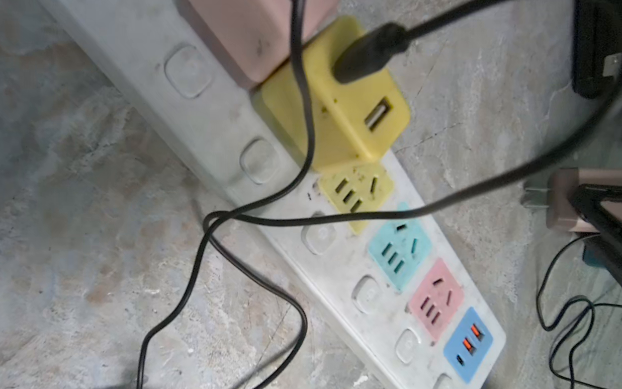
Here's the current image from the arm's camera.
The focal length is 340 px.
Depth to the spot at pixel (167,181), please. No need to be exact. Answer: 15 centimetres
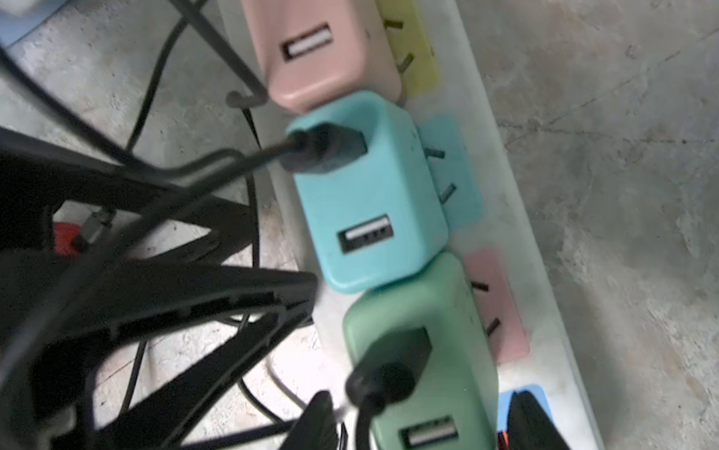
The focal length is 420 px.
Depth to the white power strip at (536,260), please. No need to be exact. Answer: 13 centimetres
